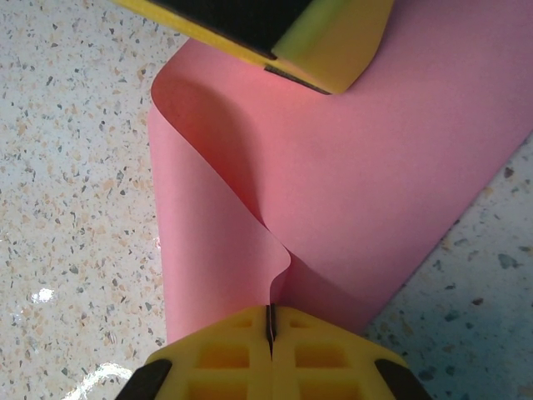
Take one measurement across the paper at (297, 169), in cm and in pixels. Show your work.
True size ≈ 10.0 cm
Endpoints: (154, 176), (505, 161)
Size in pixels = √((505 − 154)² + (176 − 161)²) = 351 px
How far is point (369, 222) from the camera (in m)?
0.087
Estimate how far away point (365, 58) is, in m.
0.082
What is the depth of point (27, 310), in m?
0.133
